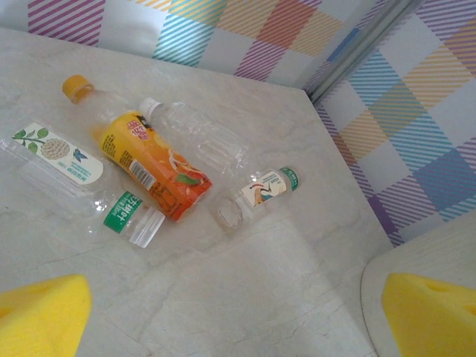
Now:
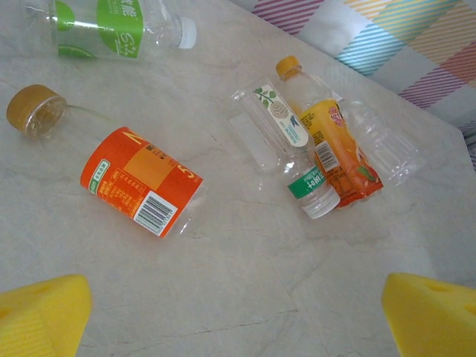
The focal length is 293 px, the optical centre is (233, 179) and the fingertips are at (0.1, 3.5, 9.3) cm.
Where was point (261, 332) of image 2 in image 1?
out of view
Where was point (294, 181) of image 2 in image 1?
[105, 218]
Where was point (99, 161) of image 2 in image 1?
out of view
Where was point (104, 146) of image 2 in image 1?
out of view
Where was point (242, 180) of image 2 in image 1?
[47, 237]
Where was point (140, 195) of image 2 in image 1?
out of view
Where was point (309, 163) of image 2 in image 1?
[112, 195]
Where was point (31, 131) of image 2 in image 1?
out of view
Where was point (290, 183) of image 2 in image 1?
[103, 220]
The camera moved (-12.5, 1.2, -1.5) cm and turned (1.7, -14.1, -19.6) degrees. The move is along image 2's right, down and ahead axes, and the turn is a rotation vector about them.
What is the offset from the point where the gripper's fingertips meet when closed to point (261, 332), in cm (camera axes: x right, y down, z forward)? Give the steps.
In image 1: out of view, so can't triangulate
Estimated depth ≈ 26.7 cm
Right of the camera = (x − centre x) × depth ÷ focal length = (261 − 233) × 26.7 ÷ 293 = 2.6 cm
Down from the camera = (y − centre y) × depth ÷ focal length = (332 − 179) × 26.7 ÷ 293 = 13.9 cm
From the fingertips = (right, down, depth) − fingertips = (2.6, 13.9, 26.7) − (0.1, 3.5, 9.3) = (2.5, 10.4, 17.4) cm
Between the fingers? no
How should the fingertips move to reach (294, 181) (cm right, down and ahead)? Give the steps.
In image 1: (105, 218)
Lens distortion: small
Corrected for the turn = (105, 218) rotated by (-1.7, 14.1, 19.6) degrees = (176, 193)
Disparity in x = 176 − 294 = -118 px
Pixels from centre = 176 − 233 = -57 px
Depth = (focal length × move right − pixels from centre × move ahead) ÷ disparity = (293 × (-12.5) − (-57) × (-1.5)) ÷ (-118) = (-3662.5 − 85.5) ÷ (-118) = -3748 ÷ (-118) = 31.8 cm
Right of the camera = (x − centre x) × depth ÷ focal length = (294 − 233) × 31.8 ÷ 293 = 6.6 cm
Down from the camera = (y − centre y) × depth ÷ focal length = (181 − 179) × 31.8 ÷ 293 = 0.2 cm
From the fingertips = (right, down, depth) − fingertips = (6.6, 0.2, 31.8) − (0.1, 3.5, 9.3) = (6.5, -3.3, 22.5) cm
Between the fingers? no
